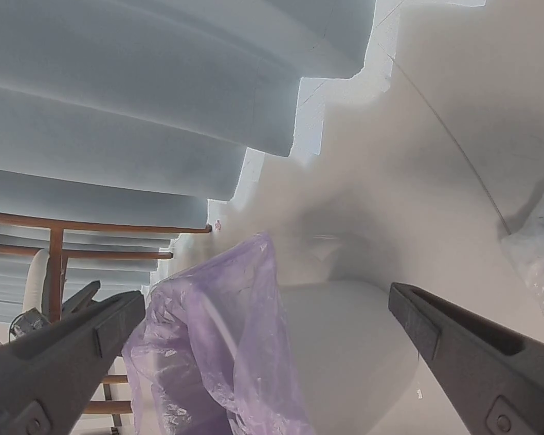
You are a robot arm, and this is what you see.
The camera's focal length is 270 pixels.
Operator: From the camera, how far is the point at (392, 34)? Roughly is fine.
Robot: 0.30 meters
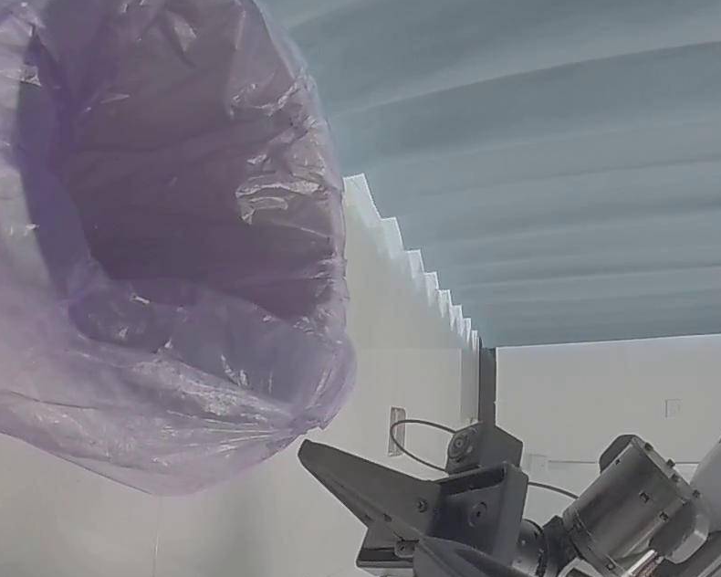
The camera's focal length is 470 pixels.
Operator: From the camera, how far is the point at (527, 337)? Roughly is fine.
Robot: 2.20 meters
